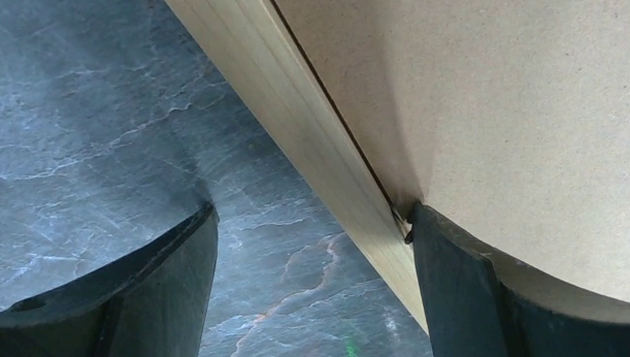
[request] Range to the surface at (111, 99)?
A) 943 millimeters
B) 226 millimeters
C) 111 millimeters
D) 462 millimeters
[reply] C
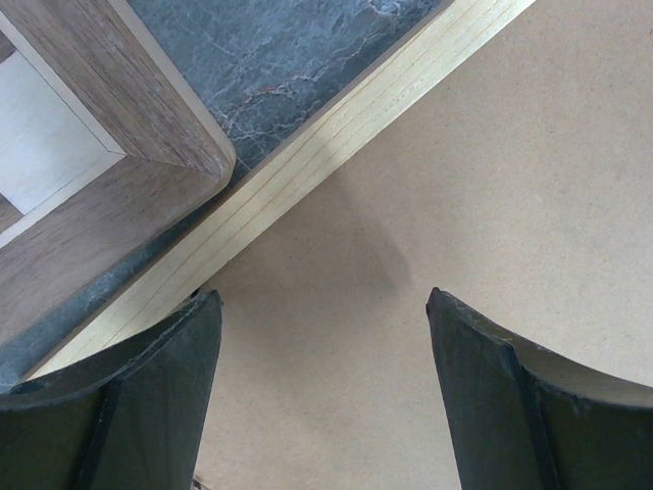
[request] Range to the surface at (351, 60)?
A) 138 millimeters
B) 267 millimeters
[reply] A
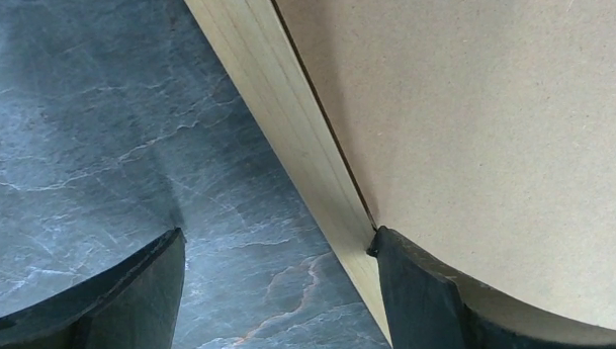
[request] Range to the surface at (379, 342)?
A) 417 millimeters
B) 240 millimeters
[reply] B
